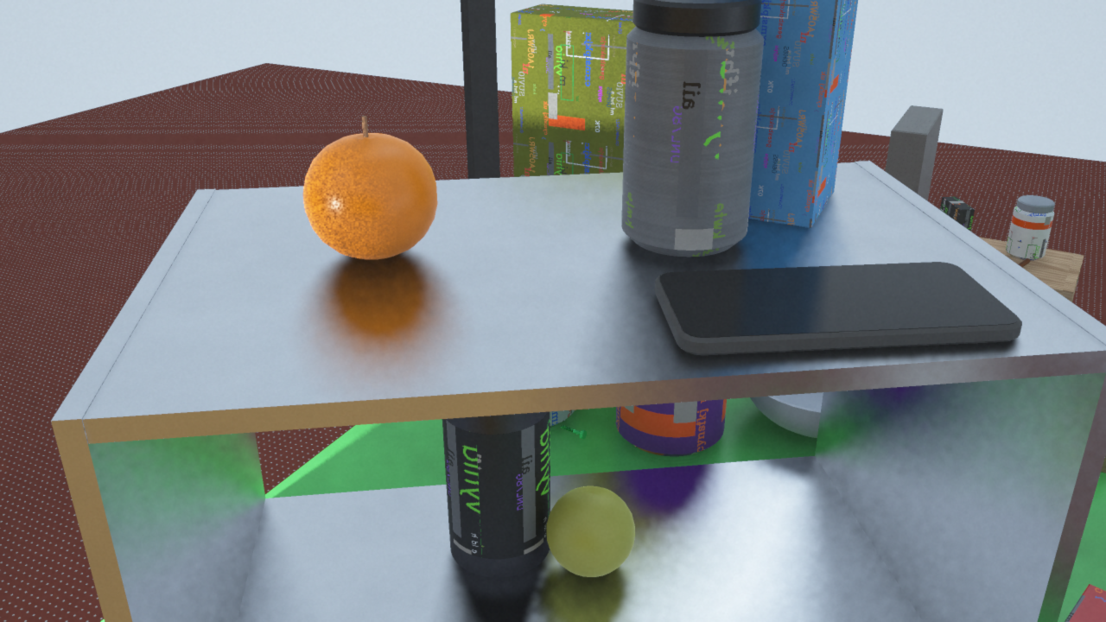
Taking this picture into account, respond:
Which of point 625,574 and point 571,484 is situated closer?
point 625,574

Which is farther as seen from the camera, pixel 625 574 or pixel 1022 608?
pixel 625 574

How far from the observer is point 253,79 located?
6.084m

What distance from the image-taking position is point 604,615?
59.4 centimetres

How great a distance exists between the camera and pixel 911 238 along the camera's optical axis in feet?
1.712

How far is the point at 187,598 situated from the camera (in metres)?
0.487

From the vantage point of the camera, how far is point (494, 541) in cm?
61.2

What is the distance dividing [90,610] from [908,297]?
1.867 meters

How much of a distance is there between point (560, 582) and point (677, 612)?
7.7 cm

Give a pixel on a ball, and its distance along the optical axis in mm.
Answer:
(590, 531), 594 mm

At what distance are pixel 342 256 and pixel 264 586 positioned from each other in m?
0.245

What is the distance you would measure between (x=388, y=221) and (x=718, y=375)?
0.179m

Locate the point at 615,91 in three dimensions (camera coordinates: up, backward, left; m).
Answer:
(0.181, -0.804, -0.052)

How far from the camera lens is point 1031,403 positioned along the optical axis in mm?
466

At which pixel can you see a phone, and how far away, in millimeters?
[830,308], 425 millimeters

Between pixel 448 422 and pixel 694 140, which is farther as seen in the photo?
pixel 448 422

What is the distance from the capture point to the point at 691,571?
0.629 meters

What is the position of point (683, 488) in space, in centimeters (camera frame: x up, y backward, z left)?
(-13.0, -71.0, -9.5)

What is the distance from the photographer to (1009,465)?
1.596 feet
